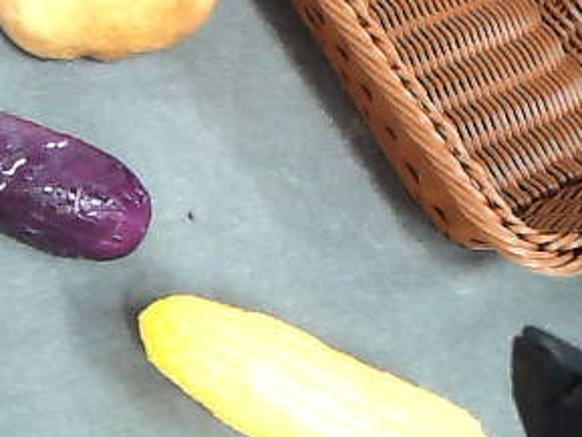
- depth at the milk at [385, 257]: Not visible
- camera-to-corn at [313, 407] distance: 31 cm
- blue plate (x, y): Not in this picture
- sensor-to-point [242, 268] distance: 37 cm
